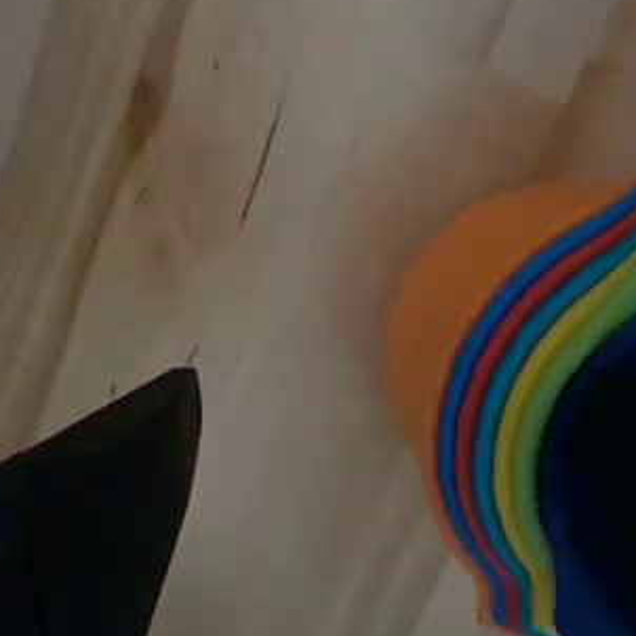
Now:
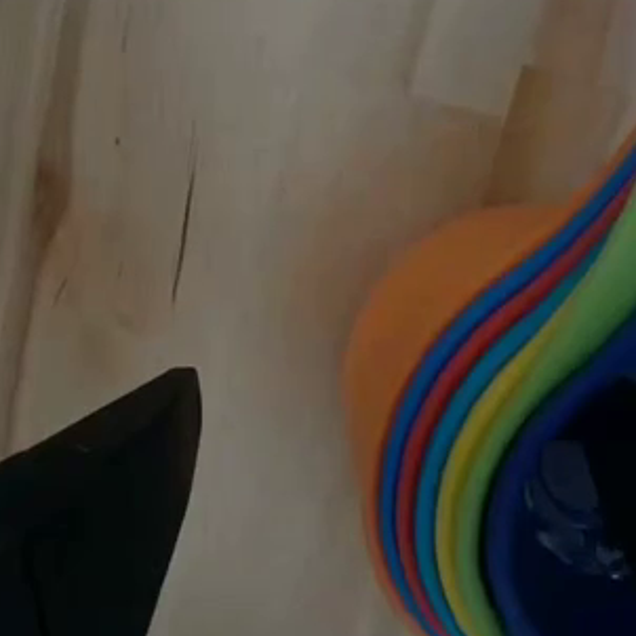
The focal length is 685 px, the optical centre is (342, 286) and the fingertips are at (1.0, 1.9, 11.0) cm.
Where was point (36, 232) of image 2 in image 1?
[126, 140]
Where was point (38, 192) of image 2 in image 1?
[134, 103]
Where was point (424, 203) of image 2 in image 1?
[483, 169]
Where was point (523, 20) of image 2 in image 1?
[594, 17]
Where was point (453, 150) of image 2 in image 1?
[516, 126]
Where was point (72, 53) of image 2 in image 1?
out of view
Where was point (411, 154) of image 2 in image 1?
[477, 125]
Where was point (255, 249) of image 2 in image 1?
[323, 190]
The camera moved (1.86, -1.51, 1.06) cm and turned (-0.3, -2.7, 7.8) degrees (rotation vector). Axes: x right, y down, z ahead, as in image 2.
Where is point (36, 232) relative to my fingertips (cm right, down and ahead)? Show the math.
Same point in image 1: (126, 140)
Lens distortion: small
Corrected for the turn = (126, 140) rotated by (0.3, 2.7, -7.8) degrees = (143, 166)
Shift in x = 143 - 36 = 107 px
Pixels from centre = 143 - 342 = -199 px
Depth = (focal length * move right - pixels from centre * move ahead) / shift = (685 * 1.86 - (-199) * 1.06) / 107 = (1274.1 - (-210.94)) / 107 = 1485.04 / 107 = 13.9 cm
Right of the camera = (x - centre x) * depth / focal length = (36 - 342) * 13.9 / 685 = -6.2 cm
Down from the camera = (y - centre y) * depth / focal length = (232 - 286) * 13.9 / 685 = -1.1 cm
Offset = (right, down, depth) - fingertips = (-6.2, -1.1, 13.9) - (1.0, 1.9, 11.0) = (-7.2, -3.0, 2.9) cm
Between the fingers? no
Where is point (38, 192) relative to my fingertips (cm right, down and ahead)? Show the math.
Same point in image 1: (134, 103)
Lens distortion: small
Corrected for the turn = (134, 103) rotated by (0.3, 2.7, -7.8) degrees = (146, 129)
Shift in x = 146 - 38 = 108 px
Pixels from centre = 146 - 342 = -196 px
Depth = (focal length * move right - pixels from centre * move ahead) / shift = (685 * 1.86 - (-196) * 1.06) / 108 = (1274.1 - (-207.76)) / 108 = 1481.86 / 108 = 13.7 cm
Right of the camera = (x - centre x) * depth / focal length = (38 - 342) * 13.7 / 685 = -6.1 cm
Down from the camera = (y - centre y) * depth / focal length = (192 - 286) * 13.7 / 685 = -1.9 cm
Offset = (right, down, depth) - fingertips = (-6.1, -1.9, 13.7) - (1.0, 1.9, 11.0) = (-7.1, -3.8, 2.7) cm
Between the fingers? no
